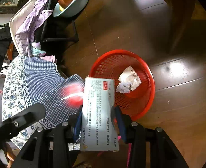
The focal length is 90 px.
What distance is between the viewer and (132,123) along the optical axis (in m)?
0.078

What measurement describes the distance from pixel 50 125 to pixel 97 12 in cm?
66.3

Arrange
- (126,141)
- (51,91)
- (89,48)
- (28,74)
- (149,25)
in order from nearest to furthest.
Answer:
(126,141)
(51,91)
(149,25)
(28,74)
(89,48)

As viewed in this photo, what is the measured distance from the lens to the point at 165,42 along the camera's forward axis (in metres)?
0.264

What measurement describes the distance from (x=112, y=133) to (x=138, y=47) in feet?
1.199

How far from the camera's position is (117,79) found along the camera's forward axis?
1.242ft

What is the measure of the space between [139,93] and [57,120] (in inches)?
12.87

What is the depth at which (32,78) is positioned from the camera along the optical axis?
1.082 ft

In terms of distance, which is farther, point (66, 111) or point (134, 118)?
point (66, 111)

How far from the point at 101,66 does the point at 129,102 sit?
0.611 ft

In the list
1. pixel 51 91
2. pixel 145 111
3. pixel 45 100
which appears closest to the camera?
pixel 145 111

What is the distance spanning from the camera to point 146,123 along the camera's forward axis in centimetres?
34.6

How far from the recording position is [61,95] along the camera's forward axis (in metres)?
0.262

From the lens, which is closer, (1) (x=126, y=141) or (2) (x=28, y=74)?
(1) (x=126, y=141)

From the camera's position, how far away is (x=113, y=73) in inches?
13.71

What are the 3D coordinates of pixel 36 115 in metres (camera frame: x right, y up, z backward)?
(-0.068, -0.032, -0.065)

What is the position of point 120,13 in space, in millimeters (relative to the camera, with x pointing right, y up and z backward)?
(100, 395, -361)

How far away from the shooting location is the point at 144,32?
0.312 m

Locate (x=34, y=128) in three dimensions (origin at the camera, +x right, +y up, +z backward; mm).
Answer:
(-180, -116, -154)

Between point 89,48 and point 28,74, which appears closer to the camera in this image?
point 28,74

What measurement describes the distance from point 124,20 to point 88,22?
275 mm

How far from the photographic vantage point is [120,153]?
43.2 cm

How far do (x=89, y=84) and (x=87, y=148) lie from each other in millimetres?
90
